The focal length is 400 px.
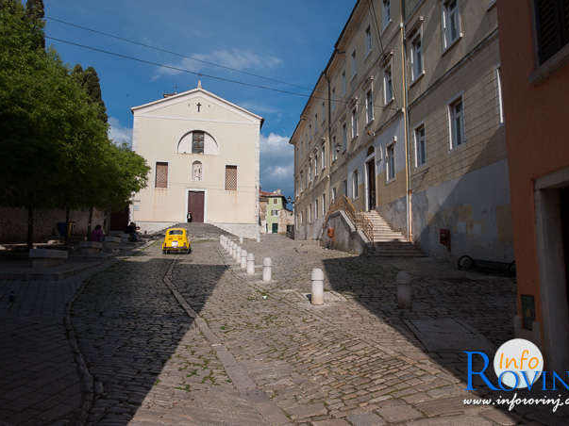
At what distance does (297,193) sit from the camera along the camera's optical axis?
4521cm

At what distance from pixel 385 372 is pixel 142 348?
3.41 metres

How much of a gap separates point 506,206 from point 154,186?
38.5m

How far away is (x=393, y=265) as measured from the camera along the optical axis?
14.1 meters

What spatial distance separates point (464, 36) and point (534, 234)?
11.8 m

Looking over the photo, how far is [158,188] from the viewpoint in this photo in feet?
144

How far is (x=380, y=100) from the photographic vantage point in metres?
21.0

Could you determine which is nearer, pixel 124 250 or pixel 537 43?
pixel 537 43

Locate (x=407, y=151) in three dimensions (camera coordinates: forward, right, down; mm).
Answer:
(17911, 5495, -2769)

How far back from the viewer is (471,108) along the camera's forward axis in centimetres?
1331

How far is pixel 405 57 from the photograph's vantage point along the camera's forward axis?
59.9ft

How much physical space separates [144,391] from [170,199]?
136 feet

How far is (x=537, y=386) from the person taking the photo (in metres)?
4.00

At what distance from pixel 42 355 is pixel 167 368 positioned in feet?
5.22

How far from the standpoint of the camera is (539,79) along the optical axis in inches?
169

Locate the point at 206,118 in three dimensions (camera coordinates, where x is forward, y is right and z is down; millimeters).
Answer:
(46505, -9058, -10973)

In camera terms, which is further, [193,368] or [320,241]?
[320,241]

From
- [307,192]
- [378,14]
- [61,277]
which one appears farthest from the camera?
[307,192]

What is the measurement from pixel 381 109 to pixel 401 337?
55.5ft

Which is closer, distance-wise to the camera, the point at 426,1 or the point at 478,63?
the point at 478,63

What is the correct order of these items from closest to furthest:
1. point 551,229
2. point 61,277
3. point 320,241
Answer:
point 551,229
point 61,277
point 320,241

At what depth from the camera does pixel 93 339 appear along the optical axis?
6078mm

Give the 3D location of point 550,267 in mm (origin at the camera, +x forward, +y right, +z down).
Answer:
(4247, 2837, 578)
